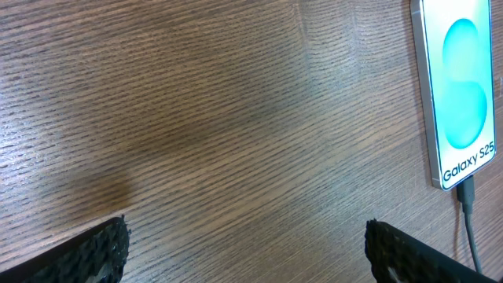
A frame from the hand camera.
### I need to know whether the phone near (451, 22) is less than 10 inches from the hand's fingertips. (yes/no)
yes

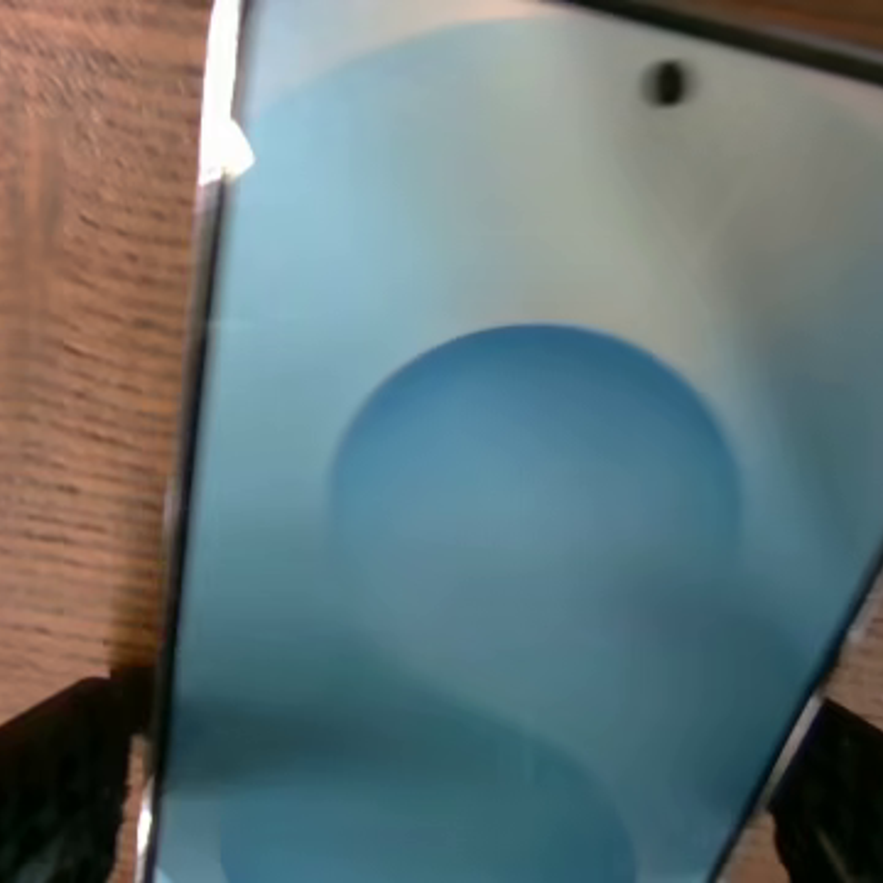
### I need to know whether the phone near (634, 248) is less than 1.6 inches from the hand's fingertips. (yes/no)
no

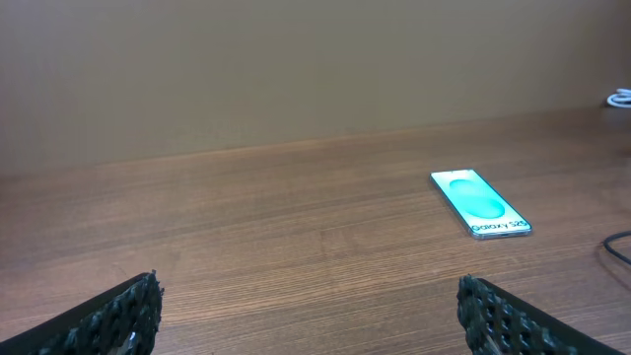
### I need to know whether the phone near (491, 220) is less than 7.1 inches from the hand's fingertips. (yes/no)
no

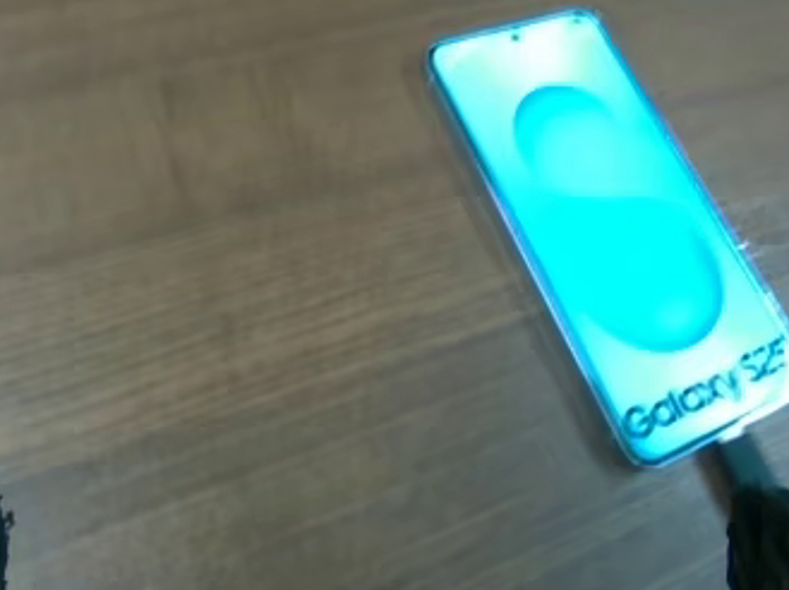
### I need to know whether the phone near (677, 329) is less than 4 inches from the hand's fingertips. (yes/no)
no

